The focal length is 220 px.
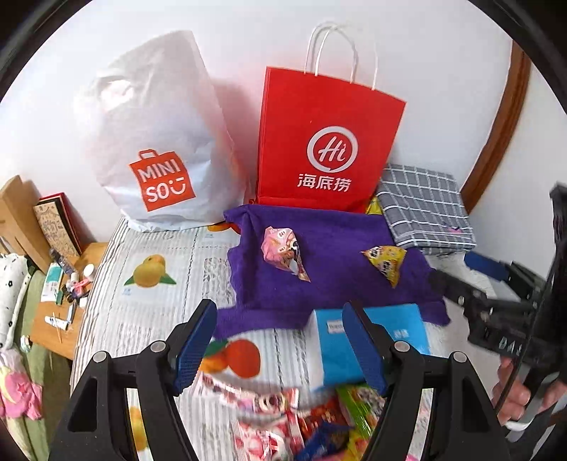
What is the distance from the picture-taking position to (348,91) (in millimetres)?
246

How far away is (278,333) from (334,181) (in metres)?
0.267

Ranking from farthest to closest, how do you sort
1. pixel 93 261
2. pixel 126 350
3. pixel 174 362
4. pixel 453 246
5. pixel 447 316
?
pixel 93 261, pixel 453 246, pixel 447 316, pixel 126 350, pixel 174 362

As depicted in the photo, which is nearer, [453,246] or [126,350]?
[126,350]

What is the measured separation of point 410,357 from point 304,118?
31.1cm

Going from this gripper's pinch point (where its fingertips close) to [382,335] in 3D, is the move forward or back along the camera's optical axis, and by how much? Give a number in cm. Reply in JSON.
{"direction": "back", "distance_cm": 5.2}

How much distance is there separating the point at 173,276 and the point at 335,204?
12.42 inches

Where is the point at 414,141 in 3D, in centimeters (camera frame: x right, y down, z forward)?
(33.5, -26.1, 41.9)

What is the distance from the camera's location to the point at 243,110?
1.143 ft

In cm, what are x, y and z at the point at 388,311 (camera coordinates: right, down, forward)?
(13.8, 8.2, 24.2)

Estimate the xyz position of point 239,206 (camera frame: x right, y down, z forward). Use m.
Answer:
(-0.069, -0.069, 0.368)

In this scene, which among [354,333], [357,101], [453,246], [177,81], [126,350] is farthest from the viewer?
[453,246]

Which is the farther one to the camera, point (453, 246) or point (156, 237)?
point (453, 246)

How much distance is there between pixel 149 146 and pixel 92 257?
489 millimetres

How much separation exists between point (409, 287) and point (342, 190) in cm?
21.8

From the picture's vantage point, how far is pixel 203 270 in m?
0.320

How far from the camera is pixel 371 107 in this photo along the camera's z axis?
10.38 inches

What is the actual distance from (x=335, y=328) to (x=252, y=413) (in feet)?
0.460

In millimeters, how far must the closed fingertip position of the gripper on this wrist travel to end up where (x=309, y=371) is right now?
158

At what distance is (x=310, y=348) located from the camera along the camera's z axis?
23.9 centimetres

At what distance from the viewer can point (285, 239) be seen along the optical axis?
0.319 meters

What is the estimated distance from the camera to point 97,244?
52.1 cm

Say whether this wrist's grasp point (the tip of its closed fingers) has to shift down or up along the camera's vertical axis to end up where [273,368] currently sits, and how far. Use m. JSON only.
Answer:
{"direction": "down", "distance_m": 0.115}

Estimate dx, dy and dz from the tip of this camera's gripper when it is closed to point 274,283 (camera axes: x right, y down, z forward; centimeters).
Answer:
(-0.7, 2.0, 18.7)

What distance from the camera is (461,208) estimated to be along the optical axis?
0.471 metres

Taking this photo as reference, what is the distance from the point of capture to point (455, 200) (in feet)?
1.540

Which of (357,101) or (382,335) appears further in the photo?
(357,101)
